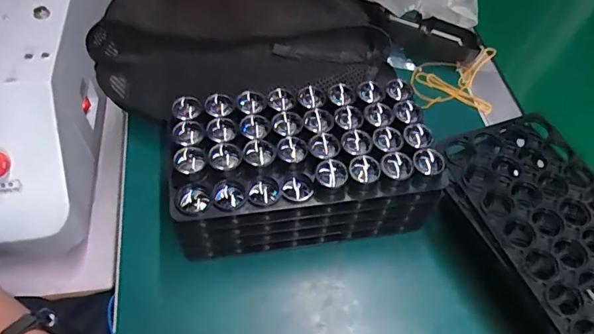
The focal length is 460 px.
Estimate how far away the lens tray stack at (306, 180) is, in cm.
36.4
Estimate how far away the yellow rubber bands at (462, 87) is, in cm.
49.6
